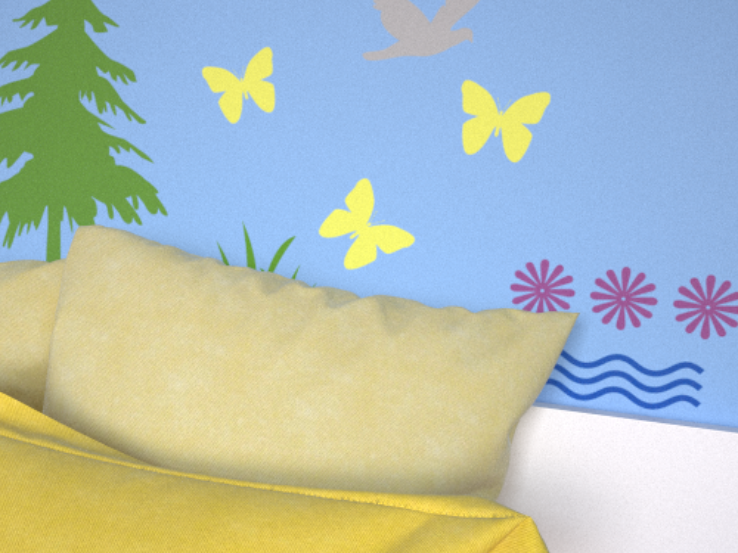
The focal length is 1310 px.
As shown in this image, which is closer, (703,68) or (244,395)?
(244,395)

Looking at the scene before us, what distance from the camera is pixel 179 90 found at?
1.74m

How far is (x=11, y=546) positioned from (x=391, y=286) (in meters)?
0.72

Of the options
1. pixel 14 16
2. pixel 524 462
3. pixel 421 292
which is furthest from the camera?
pixel 14 16

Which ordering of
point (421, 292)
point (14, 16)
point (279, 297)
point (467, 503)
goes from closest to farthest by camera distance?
point (467, 503) → point (279, 297) → point (421, 292) → point (14, 16)

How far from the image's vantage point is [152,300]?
4.63 ft

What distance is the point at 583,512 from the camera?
1502mm

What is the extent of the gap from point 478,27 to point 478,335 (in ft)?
1.38

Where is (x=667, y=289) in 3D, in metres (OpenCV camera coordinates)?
(0.35, 0.02, 1.56)

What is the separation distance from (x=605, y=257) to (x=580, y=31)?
0.27 m

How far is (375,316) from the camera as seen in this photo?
1.41 metres

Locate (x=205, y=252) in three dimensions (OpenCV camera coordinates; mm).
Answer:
(-217, -31, 1726)

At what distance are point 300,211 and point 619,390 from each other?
18.1 inches

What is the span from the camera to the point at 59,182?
70.4 inches

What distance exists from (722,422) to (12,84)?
3.43 ft

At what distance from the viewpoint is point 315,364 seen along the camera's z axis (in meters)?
1.35

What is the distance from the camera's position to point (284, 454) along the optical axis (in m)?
1.30

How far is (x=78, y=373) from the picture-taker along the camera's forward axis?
4.53 ft

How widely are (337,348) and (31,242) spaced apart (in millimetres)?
625

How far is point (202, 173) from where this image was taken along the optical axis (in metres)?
1.73

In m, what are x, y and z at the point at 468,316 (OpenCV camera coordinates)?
(0.11, 0.04, 1.44)

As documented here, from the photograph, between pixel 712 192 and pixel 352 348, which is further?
pixel 712 192

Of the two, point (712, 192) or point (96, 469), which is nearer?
point (96, 469)
